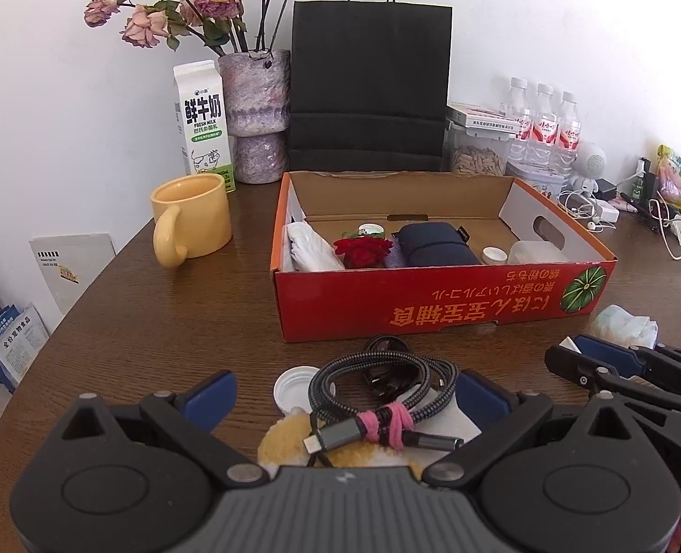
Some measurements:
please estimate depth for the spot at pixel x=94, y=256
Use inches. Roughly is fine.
33 inches
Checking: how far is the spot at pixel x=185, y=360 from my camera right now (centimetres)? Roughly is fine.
26 centimetres
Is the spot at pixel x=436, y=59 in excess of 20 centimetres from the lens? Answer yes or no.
Yes
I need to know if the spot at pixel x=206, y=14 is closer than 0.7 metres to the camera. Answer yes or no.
Yes
